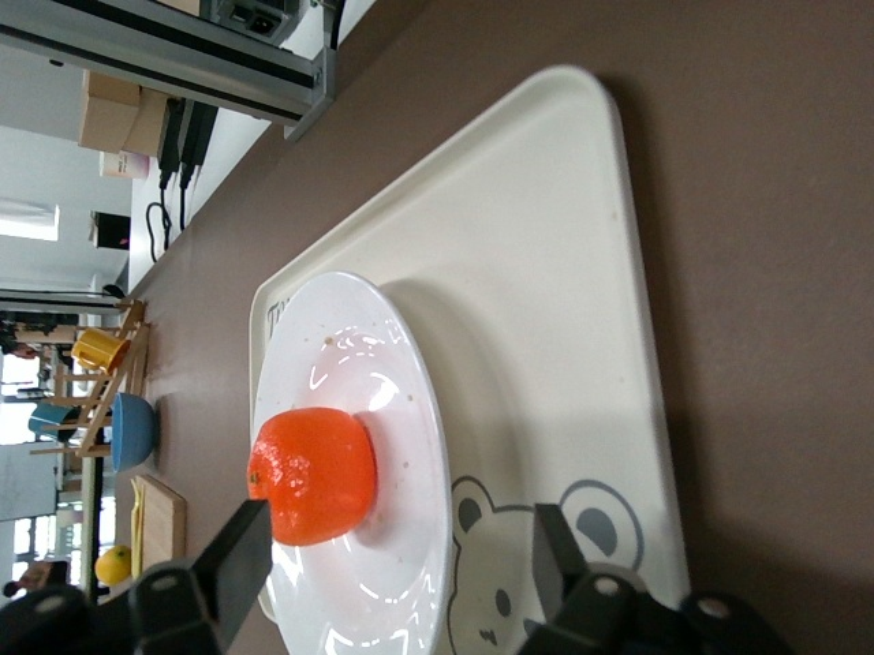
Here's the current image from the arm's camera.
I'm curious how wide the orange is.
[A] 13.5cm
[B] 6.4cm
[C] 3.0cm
B
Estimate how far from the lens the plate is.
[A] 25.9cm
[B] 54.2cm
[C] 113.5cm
A
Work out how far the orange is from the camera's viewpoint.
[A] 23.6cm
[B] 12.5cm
A
